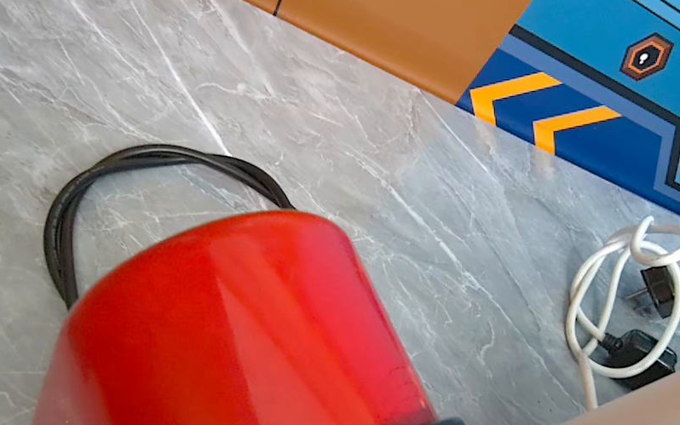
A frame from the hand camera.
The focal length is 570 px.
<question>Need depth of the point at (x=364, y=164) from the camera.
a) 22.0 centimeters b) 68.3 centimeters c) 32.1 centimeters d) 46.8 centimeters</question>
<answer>d)</answer>
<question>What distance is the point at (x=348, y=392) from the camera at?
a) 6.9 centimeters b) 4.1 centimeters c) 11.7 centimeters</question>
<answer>c)</answer>
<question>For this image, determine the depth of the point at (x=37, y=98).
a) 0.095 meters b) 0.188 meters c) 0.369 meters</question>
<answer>c)</answer>
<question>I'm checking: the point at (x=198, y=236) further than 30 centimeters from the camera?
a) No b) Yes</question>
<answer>a)</answer>
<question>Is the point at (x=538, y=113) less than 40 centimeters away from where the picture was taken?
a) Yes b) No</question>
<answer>b)</answer>
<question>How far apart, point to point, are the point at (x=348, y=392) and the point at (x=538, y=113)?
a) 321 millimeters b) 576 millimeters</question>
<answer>b)</answer>
